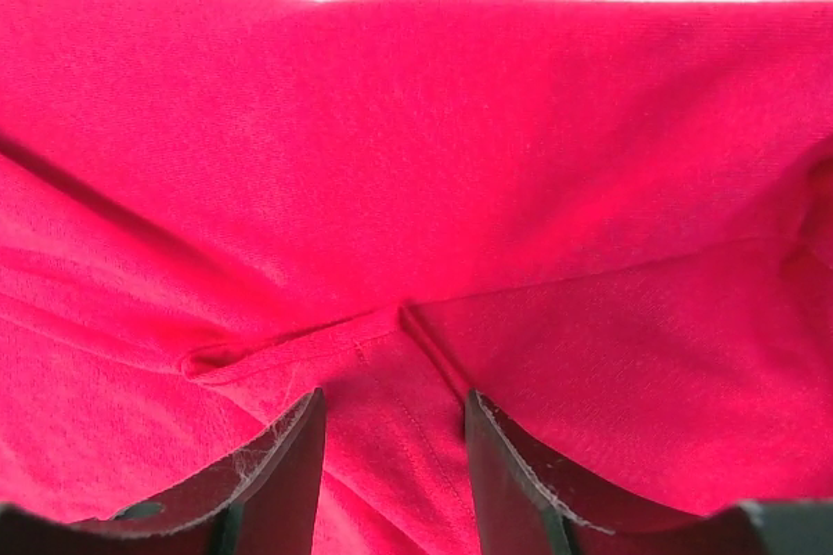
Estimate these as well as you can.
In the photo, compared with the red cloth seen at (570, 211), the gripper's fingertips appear lower.
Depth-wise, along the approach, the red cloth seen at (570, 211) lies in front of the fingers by 0.023 metres.
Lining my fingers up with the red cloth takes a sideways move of 0.042 metres right.
